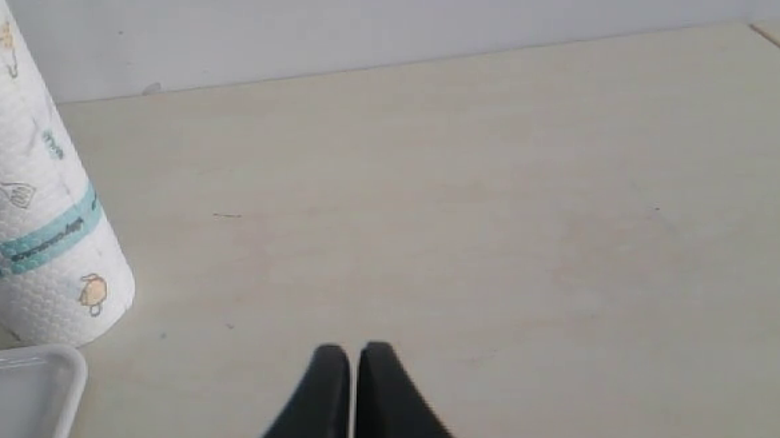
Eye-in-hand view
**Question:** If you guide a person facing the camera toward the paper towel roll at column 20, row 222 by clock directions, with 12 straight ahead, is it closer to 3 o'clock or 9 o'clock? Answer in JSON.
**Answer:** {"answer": "3 o'clock"}

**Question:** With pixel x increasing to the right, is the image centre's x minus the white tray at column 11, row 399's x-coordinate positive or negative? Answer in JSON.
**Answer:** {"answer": "positive"}

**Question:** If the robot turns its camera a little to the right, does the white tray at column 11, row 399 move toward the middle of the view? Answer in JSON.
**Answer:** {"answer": "no"}

